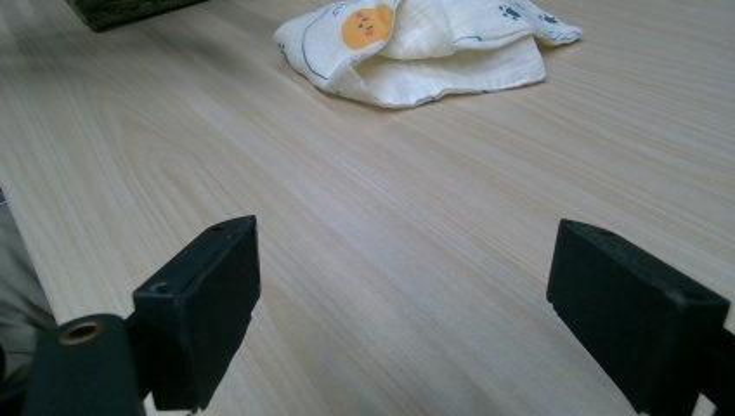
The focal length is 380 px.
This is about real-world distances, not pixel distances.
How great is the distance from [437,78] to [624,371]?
205mm

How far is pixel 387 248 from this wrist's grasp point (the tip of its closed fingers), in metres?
0.05

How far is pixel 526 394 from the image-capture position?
12.3cm

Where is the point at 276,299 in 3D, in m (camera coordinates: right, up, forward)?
(-0.036, -0.036, 0.150)

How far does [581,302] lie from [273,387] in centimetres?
10.1

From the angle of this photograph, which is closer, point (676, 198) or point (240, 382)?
point (240, 382)

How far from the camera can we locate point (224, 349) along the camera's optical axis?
3.10 inches

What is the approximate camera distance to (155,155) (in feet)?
0.69

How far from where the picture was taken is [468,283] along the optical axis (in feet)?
0.49

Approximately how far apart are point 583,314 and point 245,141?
0.622 feet

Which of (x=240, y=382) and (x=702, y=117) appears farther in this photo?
(x=702, y=117)

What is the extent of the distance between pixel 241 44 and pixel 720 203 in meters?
0.32

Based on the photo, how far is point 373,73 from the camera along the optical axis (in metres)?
0.24

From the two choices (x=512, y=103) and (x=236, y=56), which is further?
(x=236, y=56)

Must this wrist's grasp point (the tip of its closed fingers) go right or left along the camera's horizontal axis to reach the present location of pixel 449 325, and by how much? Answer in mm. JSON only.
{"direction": "right", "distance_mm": 22}

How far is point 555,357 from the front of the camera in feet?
0.43

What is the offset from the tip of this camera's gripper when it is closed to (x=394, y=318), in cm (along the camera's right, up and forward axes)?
(0.2, -3.5, 3.0)

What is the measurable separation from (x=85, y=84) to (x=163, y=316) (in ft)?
0.93

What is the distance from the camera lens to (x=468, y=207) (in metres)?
0.18

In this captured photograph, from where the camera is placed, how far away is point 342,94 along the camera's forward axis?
0.773 feet

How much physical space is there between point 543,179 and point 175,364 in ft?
0.58

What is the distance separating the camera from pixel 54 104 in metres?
0.25

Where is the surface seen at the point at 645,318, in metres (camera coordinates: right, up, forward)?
(0.046, -0.018, 0.062)

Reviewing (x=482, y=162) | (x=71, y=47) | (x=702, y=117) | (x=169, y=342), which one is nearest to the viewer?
(x=169, y=342)

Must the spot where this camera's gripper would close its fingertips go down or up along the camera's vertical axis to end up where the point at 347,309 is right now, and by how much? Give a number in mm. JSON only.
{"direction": "down", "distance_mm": 33}

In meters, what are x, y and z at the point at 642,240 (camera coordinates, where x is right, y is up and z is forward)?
(0.119, -0.014, 0.161)

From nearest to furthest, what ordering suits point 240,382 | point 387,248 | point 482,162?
point 240,382 < point 387,248 < point 482,162
